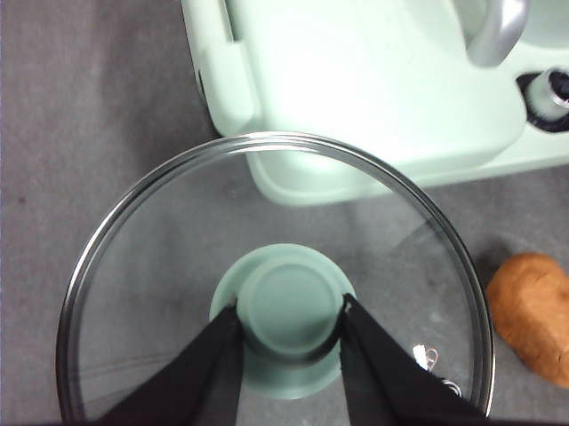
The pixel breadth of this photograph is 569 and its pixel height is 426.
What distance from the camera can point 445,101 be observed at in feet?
0.775

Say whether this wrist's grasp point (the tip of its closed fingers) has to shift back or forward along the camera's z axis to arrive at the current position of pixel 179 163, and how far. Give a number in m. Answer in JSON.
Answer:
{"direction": "forward", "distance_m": 0.038}

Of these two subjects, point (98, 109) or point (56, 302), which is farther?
point (98, 109)

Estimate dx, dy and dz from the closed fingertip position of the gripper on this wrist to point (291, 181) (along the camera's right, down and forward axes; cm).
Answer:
(-0.1, -4.6, 8.6)

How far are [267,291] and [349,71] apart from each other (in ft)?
0.535

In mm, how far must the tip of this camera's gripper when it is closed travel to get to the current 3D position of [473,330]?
74

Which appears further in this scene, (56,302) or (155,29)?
(155,29)

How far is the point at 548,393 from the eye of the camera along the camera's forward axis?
0.956 ft

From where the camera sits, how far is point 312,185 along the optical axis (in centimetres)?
20.8

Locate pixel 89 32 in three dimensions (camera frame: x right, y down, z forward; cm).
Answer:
(-15.2, -13.6, 30.4)

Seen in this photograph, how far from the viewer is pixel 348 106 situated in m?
0.223

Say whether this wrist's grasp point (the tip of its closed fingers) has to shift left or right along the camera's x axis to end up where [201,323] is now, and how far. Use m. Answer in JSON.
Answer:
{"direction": "left", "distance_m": 0.041}

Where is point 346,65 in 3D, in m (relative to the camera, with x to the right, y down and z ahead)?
(0.031, -0.085, 0.231)

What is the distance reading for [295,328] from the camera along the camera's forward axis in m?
0.107

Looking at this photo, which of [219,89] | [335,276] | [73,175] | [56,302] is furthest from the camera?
[73,175]

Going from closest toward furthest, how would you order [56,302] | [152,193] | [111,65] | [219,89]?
[152,193] → [219,89] → [56,302] → [111,65]

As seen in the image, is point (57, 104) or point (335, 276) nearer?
point (335, 276)

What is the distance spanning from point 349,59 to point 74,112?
0.632 ft

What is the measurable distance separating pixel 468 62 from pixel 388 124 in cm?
7.4

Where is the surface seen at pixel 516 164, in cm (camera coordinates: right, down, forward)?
(15.5, -3.4, 27.9)

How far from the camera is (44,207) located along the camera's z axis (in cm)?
26.0

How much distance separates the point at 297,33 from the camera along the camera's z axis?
0.759ft

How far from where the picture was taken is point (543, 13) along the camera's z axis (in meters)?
0.288

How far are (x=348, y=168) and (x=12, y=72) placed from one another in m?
0.255

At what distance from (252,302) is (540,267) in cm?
24.2

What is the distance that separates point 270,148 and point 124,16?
226 millimetres

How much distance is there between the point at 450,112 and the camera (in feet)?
0.770
